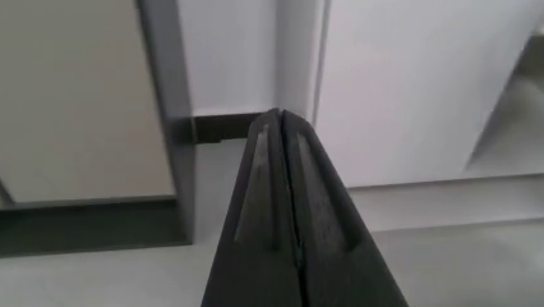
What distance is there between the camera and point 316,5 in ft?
1.361

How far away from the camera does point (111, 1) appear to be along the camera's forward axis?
37.9cm

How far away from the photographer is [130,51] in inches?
16.44

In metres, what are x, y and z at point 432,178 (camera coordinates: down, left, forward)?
(0.037, -0.236, 0.635)

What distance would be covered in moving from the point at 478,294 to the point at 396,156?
267 mm

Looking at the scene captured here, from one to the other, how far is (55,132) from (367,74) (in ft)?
1.216

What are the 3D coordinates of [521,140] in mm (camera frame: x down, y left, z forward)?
(-22, -398, 688)

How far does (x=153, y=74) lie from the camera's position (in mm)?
438

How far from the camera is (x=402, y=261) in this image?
694mm

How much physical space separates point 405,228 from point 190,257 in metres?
0.367

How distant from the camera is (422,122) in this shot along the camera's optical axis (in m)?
0.544

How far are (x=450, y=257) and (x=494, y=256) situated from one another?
0.246 feet

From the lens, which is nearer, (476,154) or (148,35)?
(148,35)

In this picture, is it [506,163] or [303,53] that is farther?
[506,163]

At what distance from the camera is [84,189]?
558mm

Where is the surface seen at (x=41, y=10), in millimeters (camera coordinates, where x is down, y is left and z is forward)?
(-135, 219, 378)

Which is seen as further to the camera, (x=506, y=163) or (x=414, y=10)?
(x=506, y=163)

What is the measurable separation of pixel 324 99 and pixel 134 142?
237 mm

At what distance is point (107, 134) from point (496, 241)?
2.117 ft

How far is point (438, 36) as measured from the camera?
454 mm

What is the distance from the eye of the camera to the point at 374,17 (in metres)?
0.427
